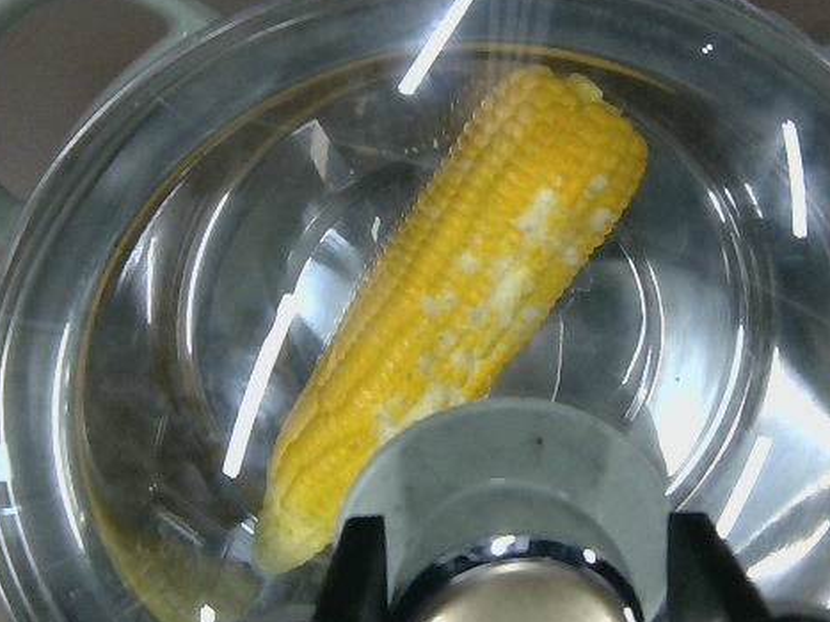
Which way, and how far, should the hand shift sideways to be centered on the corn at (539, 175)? 0.7cm right.
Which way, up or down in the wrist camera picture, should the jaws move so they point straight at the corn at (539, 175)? Up.
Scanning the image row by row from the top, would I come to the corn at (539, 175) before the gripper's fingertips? Yes.
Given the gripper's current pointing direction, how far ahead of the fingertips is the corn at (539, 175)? 6.6cm.
